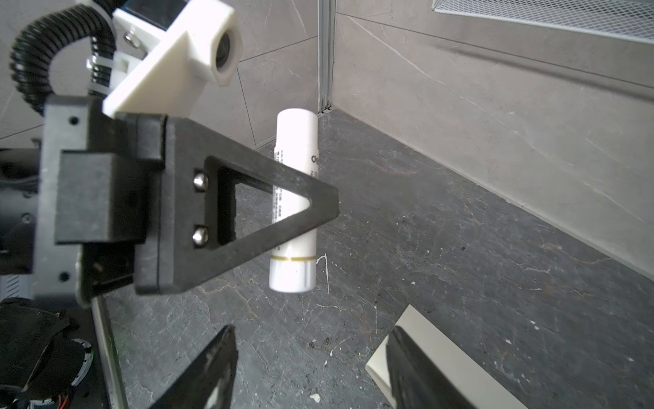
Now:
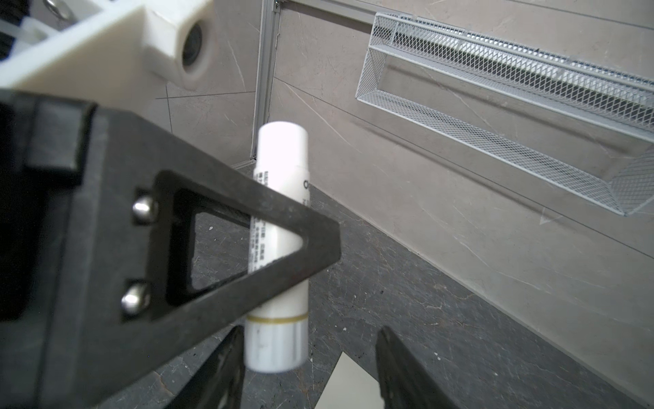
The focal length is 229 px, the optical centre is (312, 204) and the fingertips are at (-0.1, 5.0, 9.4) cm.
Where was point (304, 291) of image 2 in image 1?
[312, 239]
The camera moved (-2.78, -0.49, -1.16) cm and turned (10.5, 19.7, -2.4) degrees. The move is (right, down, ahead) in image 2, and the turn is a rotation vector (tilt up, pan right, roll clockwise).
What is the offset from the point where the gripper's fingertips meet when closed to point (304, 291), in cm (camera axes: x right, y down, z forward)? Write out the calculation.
Match in image 1: (312, 239)
Lens distortion: small
Corrected for the turn = (312, 239) rotated by (-10.5, -19.7, 2.4) degrees = (225, 286)
Disparity in x = 225 - 304 = -79 px
Pixels from centre = 225 - 312 = -87 px
Depth = (focal length * move right - pixels from centre * move ahead) / disparity = (229 * (-2.78) - (-87) * (-1.16)) / (-79) = (-636.62 - 100.92) / (-79) = -737.54 / (-79) = 9.3 cm
Right of the camera: about -0.4 cm
Down from the camera: about 3.3 cm
From the fingertips = (right, down, depth) - fingertips = (-0.4, 3.3, 9.3) - (-0.1, 5.0, 9.4) = (-0.3, -1.7, -0.1) cm
Is that point where the fingertips would close? maybe
